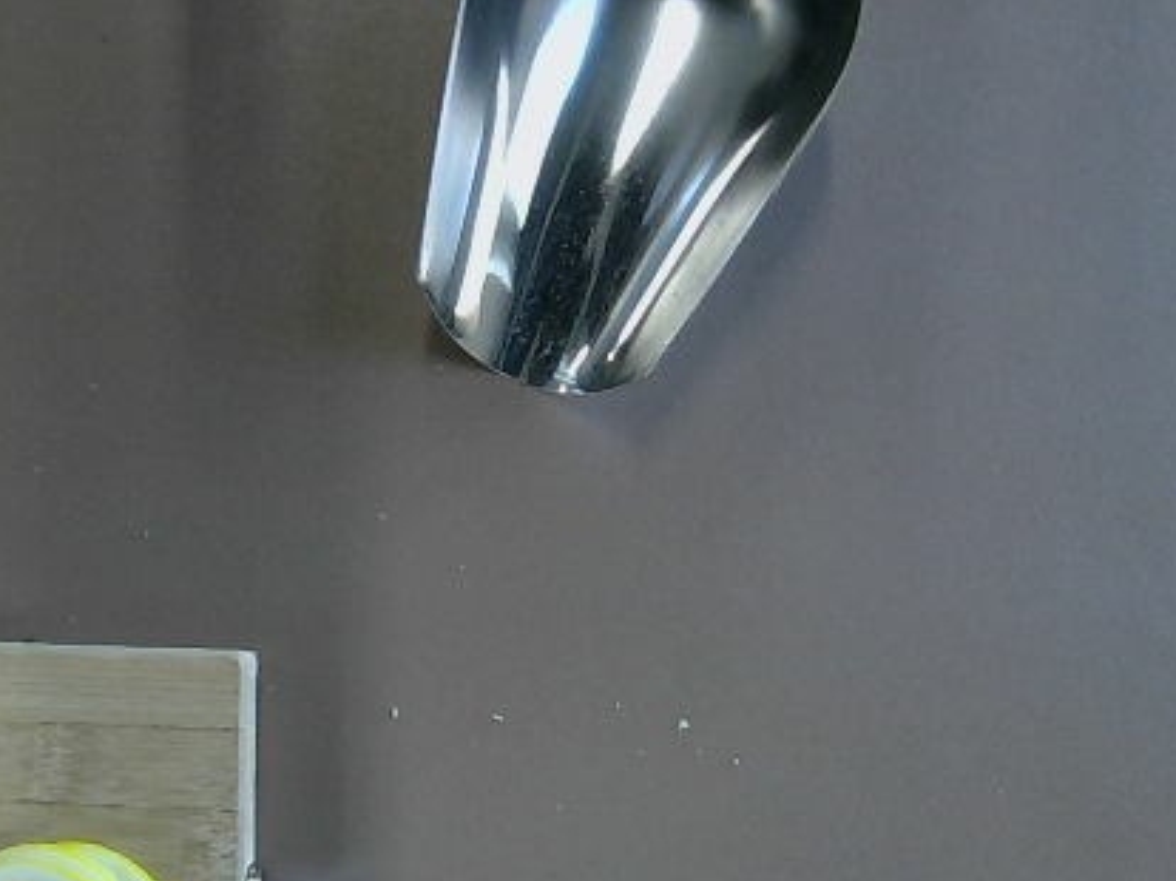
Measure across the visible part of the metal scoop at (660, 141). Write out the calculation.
Real span ≈ 9.0 cm
Edges: (442, 101), (794, 166)
Span in the image = √((794 - 442)² + (166 - 101)²) = 358 px
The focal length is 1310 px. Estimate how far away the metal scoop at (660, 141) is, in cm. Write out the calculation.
Distance from the camera = focal length · real span / span in the image = 1310 · 9.0 / 358 = 32.9 cm
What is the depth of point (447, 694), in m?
0.37
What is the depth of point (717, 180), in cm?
33.5
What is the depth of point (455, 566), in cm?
36.9
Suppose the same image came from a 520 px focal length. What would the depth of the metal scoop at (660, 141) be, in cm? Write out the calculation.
Distance from the camera = focal length · real span / span in the image = 520 · 9.0 / 358 = 13.1 cm
